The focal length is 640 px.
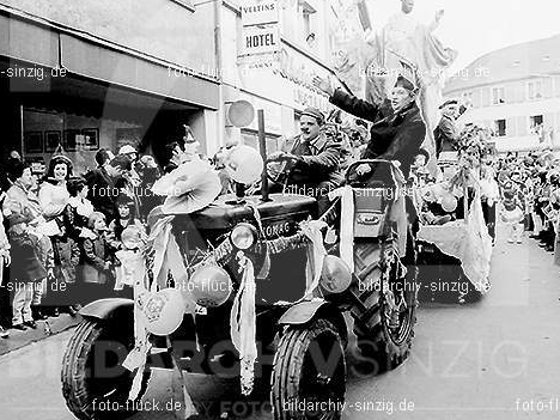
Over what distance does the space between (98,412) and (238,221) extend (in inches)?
59.2

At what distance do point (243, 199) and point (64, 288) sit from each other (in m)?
4.24

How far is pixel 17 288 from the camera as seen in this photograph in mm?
6801

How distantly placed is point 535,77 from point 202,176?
5195cm

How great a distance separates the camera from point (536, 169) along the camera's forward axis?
66.3 ft

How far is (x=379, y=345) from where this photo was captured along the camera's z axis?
16.9ft

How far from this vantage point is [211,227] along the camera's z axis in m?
3.89

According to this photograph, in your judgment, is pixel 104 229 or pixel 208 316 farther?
pixel 104 229

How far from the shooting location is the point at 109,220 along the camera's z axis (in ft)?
27.0

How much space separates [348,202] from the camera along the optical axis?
5.03m

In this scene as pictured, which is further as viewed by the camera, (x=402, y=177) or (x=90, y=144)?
(x=90, y=144)

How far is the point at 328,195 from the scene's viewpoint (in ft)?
16.9

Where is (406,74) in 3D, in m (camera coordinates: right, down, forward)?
(1.23, -1.32, 6.23)

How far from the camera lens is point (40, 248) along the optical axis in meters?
6.97

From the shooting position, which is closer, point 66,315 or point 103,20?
point 66,315

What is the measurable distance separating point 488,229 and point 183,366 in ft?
27.2

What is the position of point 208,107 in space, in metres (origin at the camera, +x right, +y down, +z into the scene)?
(-1.41, -2.04, 12.62)

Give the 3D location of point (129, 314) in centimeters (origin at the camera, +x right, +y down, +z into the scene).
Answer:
(-99, 69, 422)

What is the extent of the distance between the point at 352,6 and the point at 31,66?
4.09 metres

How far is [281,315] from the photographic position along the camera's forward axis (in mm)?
4141

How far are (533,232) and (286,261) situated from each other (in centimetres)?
1450

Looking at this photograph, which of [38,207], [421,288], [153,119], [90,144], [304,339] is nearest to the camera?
[304,339]

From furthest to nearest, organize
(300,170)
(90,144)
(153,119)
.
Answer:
(153,119) → (90,144) → (300,170)
